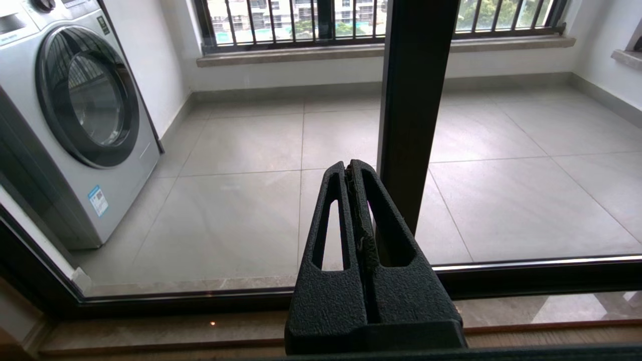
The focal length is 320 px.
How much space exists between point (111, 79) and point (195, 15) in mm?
1001

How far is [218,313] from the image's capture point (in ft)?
3.122

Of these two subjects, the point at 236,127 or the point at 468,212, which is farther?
the point at 236,127

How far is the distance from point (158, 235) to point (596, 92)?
263.9cm

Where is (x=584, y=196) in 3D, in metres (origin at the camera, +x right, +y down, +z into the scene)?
(1.124, 0.069, 1.370)

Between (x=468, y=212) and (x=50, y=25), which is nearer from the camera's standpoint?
(x=50, y=25)

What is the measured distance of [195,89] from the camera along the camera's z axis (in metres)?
2.126

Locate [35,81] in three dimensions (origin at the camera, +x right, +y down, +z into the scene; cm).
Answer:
(-79.1, -27.3, 86.8)

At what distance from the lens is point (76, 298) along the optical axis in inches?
34.57

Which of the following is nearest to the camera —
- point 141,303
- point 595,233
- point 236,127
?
point 141,303

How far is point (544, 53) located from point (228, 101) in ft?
6.747

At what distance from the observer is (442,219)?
130.8 centimetres

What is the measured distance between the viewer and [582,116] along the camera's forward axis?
1.837 metres

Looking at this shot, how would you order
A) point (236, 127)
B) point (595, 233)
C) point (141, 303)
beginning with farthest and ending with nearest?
point (236, 127)
point (595, 233)
point (141, 303)

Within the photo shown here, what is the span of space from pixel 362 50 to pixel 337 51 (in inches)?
6.41

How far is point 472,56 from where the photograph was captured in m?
2.028

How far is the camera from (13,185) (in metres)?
0.880

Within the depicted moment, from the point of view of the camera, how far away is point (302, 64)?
2.083 m

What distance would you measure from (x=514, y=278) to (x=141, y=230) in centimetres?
132.8

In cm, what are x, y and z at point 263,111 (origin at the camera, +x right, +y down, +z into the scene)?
(-36.8, -42.8, 196.4)

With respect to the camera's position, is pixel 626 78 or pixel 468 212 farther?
pixel 626 78

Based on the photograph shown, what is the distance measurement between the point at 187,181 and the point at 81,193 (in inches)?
19.25

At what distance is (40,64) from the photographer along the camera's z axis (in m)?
0.881
